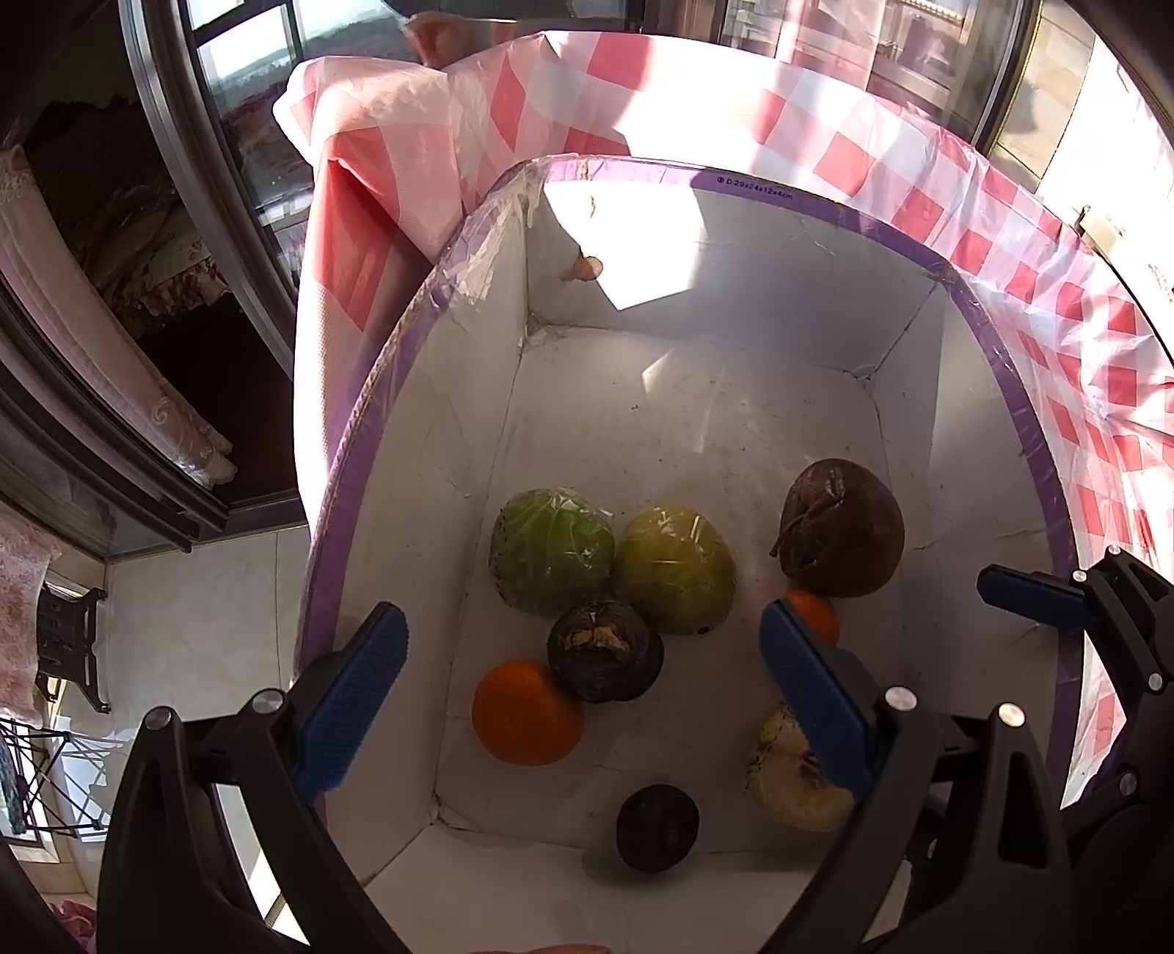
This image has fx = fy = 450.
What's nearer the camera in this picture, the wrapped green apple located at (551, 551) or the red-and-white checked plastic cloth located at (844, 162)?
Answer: Between the wrapped green apple located at (551, 551) and the red-and-white checked plastic cloth located at (844, 162), the one that comes first in depth is the wrapped green apple.
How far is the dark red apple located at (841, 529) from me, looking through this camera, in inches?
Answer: The dark red apple located at (841, 529) sits 6.4 in from the camera.
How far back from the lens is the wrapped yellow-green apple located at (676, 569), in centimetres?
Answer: From the viewpoint of this photo, the wrapped yellow-green apple located at (676, 569) is 18.4 cm away.
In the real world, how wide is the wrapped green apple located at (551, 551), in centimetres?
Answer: For the wrapped green apple located at (551, 551), the width is 5.3 cm.
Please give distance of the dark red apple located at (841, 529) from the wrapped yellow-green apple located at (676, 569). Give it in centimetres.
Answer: The dark red apple located at (841, 529) and the wrapped yellow-green apple located at (676, 569) are 7.2 cm apart.
